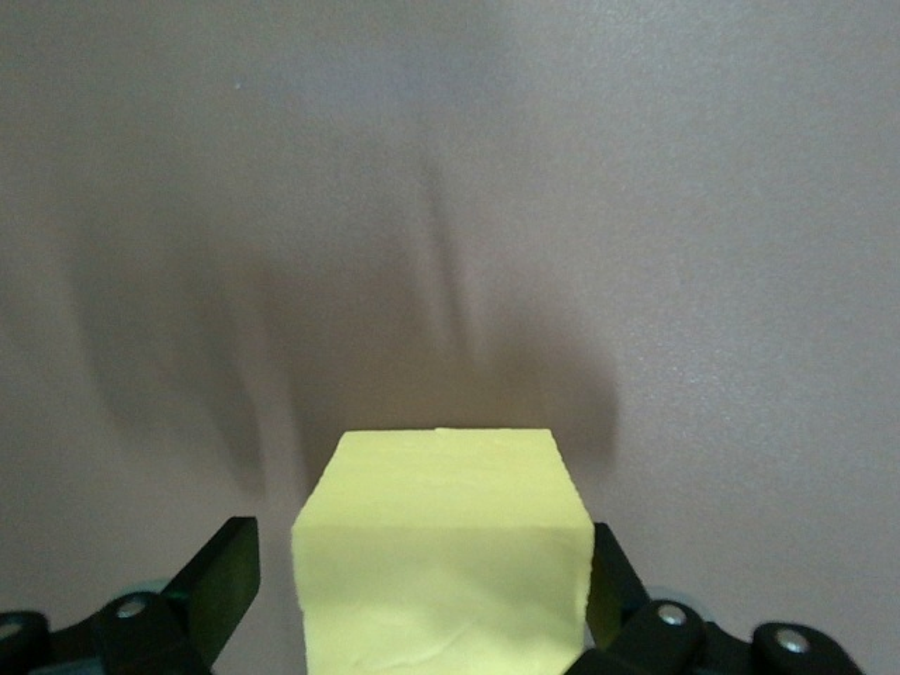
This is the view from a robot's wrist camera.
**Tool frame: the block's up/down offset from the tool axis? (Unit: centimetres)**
up by 2.5

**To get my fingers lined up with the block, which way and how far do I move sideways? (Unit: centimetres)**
right by 0.8

